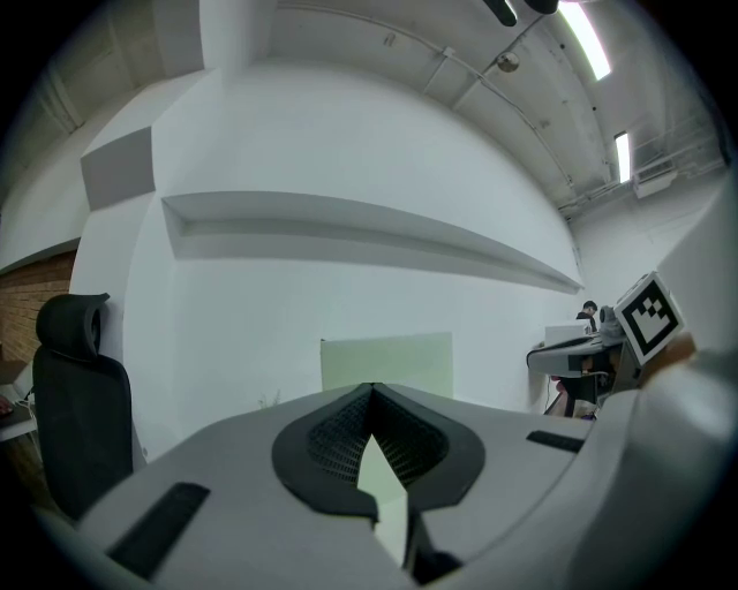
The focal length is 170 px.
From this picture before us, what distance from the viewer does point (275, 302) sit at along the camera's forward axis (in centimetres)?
52.7

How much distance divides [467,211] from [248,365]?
106.6 cm

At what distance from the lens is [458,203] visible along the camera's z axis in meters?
0.69

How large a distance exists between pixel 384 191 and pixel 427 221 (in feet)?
0.67

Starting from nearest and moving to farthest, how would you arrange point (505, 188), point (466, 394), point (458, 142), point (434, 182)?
point (434, 182) < point (466, 394) < point (458, 142) < point (505, 188)

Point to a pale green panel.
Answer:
(386, 363)

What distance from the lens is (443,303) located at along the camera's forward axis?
765 mm

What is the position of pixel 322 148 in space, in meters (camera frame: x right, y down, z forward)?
(-0.170, -0.524, 0.503)

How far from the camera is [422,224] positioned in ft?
2.13

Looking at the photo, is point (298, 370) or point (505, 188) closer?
point (298, 370)

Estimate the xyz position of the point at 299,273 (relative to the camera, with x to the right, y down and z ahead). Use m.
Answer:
(-0.242, -0.070, 0.570)

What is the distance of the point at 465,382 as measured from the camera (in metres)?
0.74

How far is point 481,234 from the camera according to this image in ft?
2.35

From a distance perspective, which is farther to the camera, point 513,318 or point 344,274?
point 513,318

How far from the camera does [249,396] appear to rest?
439 mm

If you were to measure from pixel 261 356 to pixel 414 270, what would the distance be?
668 millimetres

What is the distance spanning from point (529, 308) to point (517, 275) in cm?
29.9

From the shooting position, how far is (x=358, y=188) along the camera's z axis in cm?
52.0
